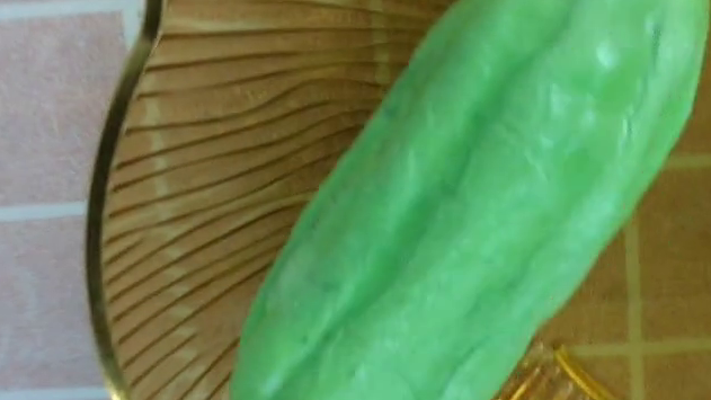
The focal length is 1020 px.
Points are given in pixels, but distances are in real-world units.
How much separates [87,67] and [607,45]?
10.6 cm

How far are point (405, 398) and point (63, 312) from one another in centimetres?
9.4

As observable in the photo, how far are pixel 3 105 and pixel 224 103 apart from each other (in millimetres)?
52

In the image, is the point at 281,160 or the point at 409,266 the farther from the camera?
the point at 281,160

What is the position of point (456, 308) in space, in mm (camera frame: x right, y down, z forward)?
(15, 16, 149)

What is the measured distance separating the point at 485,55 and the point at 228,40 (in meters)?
0.052

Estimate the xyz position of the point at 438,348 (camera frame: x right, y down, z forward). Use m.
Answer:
(0.012, 0.022, 0.151)

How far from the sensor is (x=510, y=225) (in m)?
0.146

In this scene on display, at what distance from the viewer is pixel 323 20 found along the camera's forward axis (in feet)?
0.602

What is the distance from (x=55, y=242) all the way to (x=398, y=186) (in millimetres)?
92

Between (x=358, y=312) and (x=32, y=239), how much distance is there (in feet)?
0.295

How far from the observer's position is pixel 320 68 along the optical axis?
0.608 ft

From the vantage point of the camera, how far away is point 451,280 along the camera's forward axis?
0.148 m

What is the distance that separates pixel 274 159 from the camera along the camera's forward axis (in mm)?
186

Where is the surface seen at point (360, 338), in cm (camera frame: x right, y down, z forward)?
(0.1, 2.1, 15.1)

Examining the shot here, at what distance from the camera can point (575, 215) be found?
148 millimetres

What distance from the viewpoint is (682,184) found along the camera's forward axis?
19.0 centimetres

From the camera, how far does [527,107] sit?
14.4cm

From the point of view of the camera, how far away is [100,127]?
0.675 ft

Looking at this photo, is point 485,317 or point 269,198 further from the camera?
point 269,198

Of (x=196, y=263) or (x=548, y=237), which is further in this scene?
(x=196, y=263)
